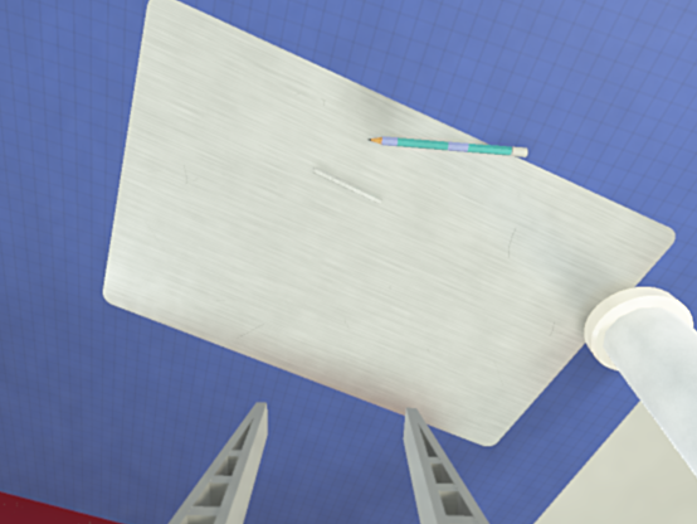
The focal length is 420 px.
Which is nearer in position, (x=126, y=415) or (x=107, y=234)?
(x=107, y=234)

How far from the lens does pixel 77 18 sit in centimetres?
35.1

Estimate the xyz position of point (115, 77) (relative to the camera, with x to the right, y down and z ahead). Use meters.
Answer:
(-0.202, -0.159, 0.368)

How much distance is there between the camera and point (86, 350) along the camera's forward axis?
1.661 ft

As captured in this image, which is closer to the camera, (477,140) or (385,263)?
(477,140)

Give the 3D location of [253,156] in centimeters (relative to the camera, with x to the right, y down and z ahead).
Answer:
(-8.7, -9.6, 38.9)

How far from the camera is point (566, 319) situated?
1.438 ft

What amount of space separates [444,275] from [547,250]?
0.098m

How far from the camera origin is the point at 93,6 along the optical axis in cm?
34.6

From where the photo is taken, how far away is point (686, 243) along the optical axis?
15.58 inches

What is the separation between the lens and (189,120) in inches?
14.93

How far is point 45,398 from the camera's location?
0.548 metres

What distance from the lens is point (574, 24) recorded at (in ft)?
1.081

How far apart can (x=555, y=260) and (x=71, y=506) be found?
786mm

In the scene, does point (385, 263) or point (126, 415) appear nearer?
point (385, 263)

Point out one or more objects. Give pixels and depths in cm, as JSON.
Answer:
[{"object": "pencil", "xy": [451, 146], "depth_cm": 36.7}]

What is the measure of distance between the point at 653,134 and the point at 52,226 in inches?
22.35

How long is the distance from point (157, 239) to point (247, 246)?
0.308 feet
